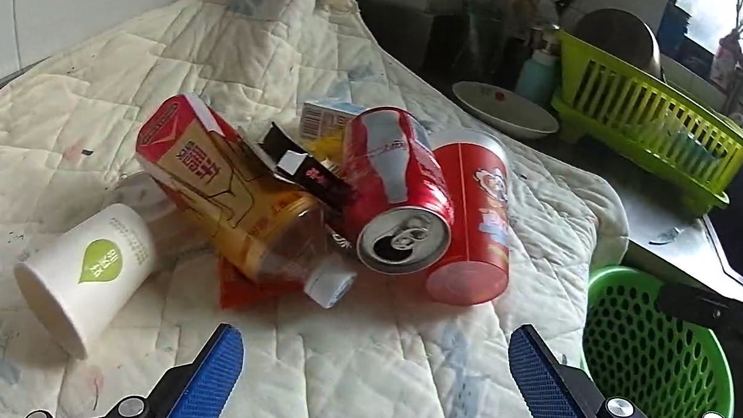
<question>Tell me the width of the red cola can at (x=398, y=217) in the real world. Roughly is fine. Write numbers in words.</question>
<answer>fifty-four millimetres</answer>
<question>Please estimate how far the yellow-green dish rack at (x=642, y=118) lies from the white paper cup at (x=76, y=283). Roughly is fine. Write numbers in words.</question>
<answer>seven hundred fifteen millimetres</answer>
